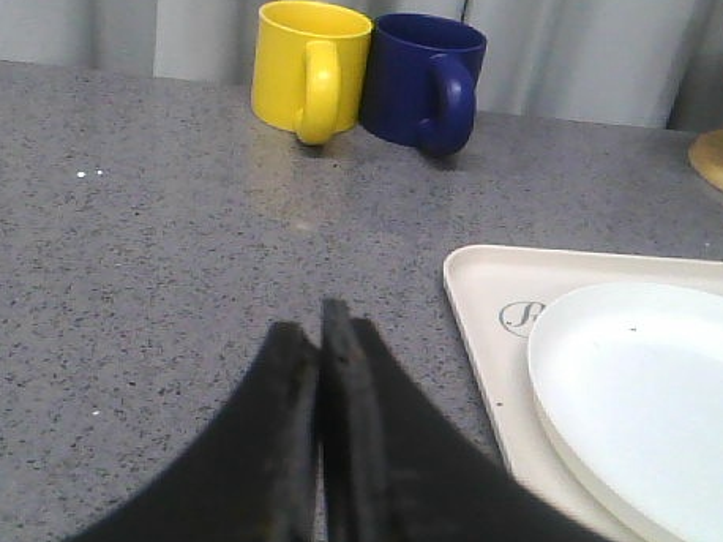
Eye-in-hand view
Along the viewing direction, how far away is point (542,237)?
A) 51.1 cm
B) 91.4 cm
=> A
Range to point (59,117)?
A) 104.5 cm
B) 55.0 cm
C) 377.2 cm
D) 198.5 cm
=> B
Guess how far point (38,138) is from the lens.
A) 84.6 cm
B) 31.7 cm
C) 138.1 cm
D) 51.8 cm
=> D
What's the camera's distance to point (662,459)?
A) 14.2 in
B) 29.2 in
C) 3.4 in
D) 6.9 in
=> A
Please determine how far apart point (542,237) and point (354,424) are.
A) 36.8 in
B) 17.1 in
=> B
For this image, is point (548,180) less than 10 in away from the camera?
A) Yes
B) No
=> B
